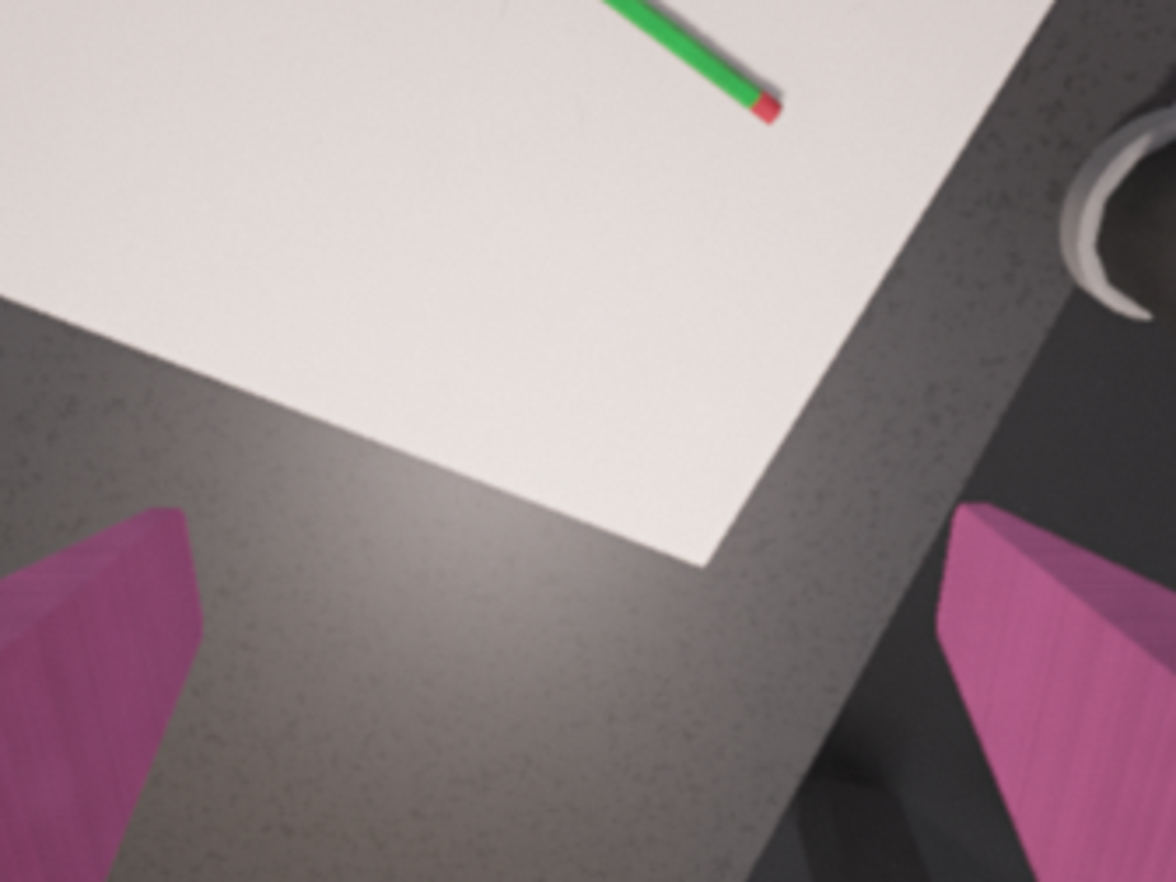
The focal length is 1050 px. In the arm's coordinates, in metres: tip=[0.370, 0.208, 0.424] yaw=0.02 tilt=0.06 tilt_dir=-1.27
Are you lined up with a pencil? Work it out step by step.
Pencil: pixel (663, 33)
Where the gripper would land: (555, 91)
Error right in the image ~ 0.042 m
Error up in the image ~ 0.024 m
Image right, in the arm's axes = (cos(yaw), sin(yaw)) = (cos(0.02), sin(0.02)) = (1.000, 0.020)
Image up, in the arm's axes = (-sin(yaw), cos(yaw)) = (-0.020, 1.000)
Move = error right * image right + error up * image up = 0.042 * (1.000, 0.020) + 0.024 * (-0.020, 1.000) = (0.042, 0.025) m
Goal = tip + move = (0.370, 0.208) + (0.042, 0.025) = (0.412, 0.233) m
Length of the move = sqrt(0.042**2 + 0.025**2) = 0.049 m
Lined up (within 0.02 m)? 0.049 >= 0.02, so no
